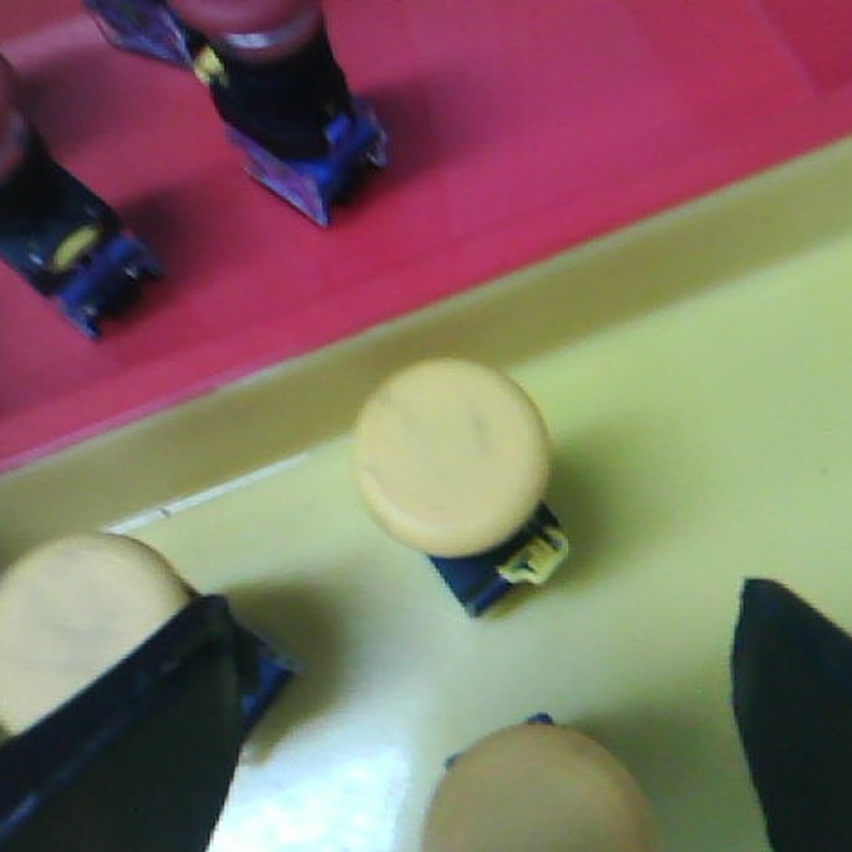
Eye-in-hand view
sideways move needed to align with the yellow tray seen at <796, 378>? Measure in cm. 8 cm right
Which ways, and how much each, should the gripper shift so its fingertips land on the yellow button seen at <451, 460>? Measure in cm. 1 cm left, 0 cm up and 5 cm forward
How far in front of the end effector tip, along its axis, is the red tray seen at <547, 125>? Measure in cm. Roughly 20 cm
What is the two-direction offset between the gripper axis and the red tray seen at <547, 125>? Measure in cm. 2 cm right and 6 cm up
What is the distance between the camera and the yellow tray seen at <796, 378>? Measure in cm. Roughly 24 cm
